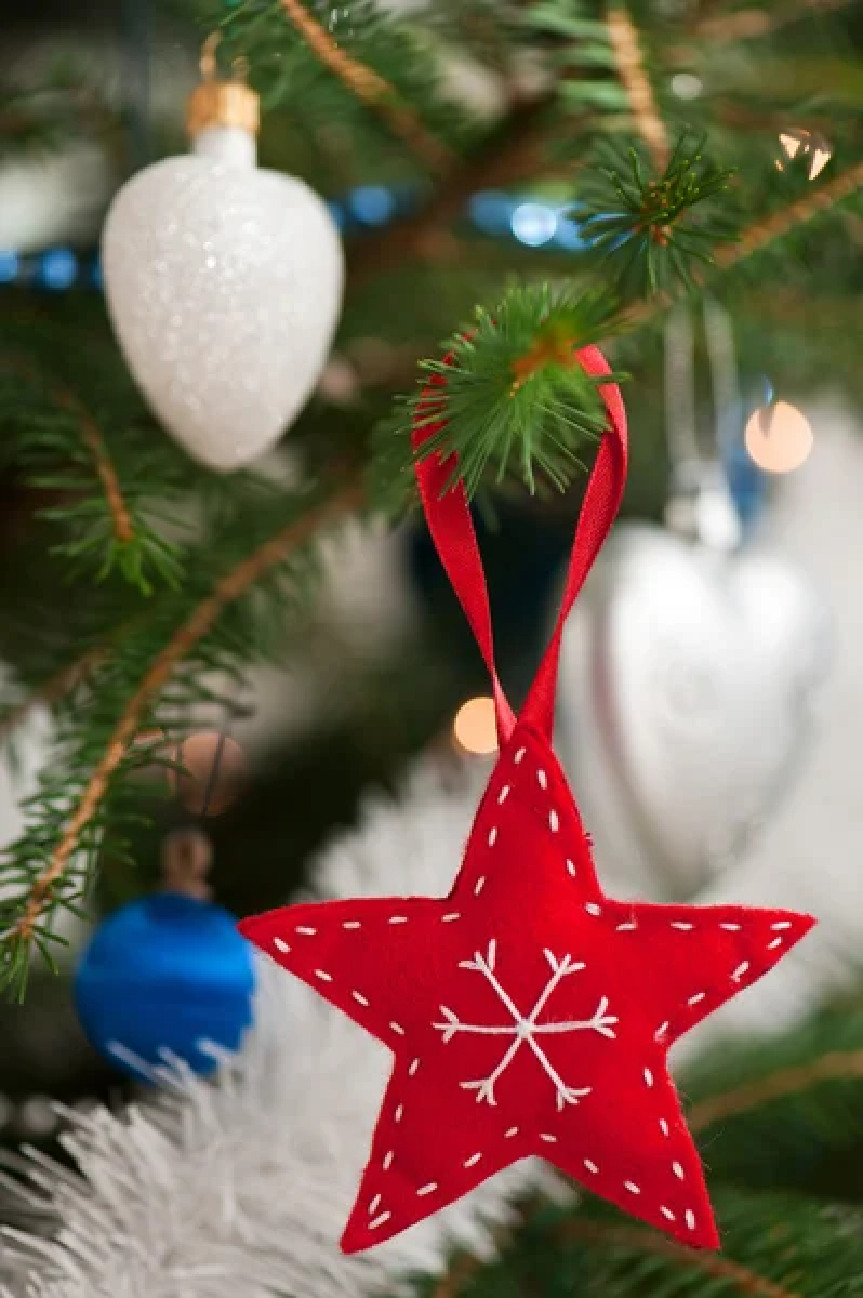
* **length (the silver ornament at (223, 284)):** 0.069 metres.
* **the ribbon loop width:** 0.029 metres.
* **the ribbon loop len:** 0.069 metres.
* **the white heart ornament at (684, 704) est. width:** 0.057 metres.
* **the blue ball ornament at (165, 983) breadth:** 0.036 metres.
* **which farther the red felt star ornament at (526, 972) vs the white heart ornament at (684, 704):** The white heart ornament.
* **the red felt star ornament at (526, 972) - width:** 0.090 metres.
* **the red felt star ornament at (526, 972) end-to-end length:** 0.134 metres.
